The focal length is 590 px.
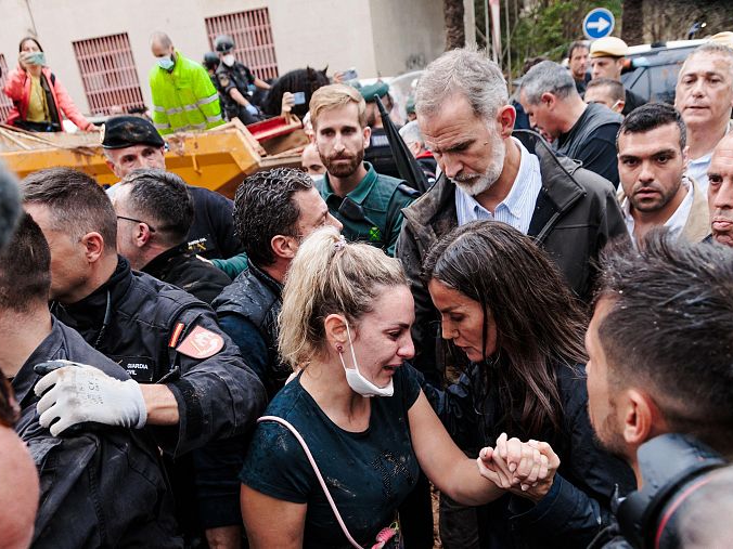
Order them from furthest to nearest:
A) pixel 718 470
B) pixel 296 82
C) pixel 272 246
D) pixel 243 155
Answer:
pixel 296 82 → pixel 243 155 → pixel 272 246 → pixel 718 470

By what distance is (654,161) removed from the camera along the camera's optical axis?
3.52 meters

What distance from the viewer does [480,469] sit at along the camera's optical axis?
181 centimetres

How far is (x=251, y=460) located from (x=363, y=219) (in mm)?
2185

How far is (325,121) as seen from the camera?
4.07m

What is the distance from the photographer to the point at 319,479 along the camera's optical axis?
1988mm

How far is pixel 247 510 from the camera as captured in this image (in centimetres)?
201

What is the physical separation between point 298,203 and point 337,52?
14.4 m

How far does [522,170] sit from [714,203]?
892mm

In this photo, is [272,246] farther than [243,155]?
No

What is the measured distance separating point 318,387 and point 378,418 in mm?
274

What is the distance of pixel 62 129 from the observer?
26.1ft

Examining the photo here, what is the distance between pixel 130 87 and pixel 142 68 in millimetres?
873

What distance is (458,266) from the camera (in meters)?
2.22

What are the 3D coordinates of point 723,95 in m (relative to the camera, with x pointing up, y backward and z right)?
(1.27, -4.20, 2.53)

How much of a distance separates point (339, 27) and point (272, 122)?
9.99 m

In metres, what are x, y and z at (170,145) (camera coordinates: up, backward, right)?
(1.33, -6.10, -2.02)

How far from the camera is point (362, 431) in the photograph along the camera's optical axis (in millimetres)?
2168

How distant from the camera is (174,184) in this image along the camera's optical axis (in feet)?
10.2

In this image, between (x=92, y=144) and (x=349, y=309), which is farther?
(x=92, y=144)

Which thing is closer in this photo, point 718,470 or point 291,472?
point 718,470

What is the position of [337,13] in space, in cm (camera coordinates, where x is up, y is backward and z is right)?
(692, -1566, -76)

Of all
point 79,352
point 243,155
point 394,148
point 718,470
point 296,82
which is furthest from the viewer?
point 296,82
